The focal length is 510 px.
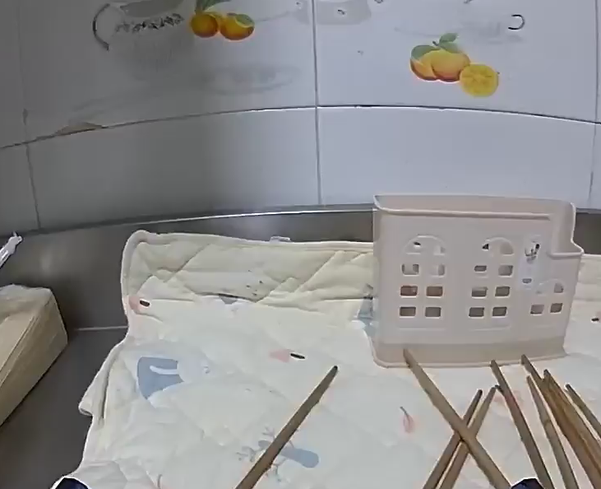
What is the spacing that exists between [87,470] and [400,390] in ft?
0.836

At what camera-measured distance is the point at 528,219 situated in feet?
1.287

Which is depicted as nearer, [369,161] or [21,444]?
[21,444]

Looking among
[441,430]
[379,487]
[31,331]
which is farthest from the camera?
[31,331]

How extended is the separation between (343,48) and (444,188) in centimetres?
18.8

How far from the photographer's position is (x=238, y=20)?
19.39 inches

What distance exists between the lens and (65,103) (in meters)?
0.510

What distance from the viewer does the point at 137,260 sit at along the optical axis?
513 millimetres

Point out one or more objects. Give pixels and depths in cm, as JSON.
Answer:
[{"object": "cream plastic utensil holder", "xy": [473, 281], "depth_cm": 41.0}, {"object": "tissue pack", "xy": [11, 357], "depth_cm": 40.4}]

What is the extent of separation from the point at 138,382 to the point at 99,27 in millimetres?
375

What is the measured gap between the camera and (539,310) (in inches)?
16.64

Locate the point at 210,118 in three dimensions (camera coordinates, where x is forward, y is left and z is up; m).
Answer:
(0.524, 0.094, 0.136)

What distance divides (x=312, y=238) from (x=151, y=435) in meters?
0.265

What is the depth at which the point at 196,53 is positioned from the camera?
0.502 meters

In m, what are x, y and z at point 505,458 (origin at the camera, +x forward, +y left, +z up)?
(0.312, -0.146, -0.144)

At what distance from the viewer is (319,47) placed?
0.503 metres

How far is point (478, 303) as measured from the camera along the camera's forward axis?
0.417 m

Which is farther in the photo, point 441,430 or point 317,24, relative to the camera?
point 317,24
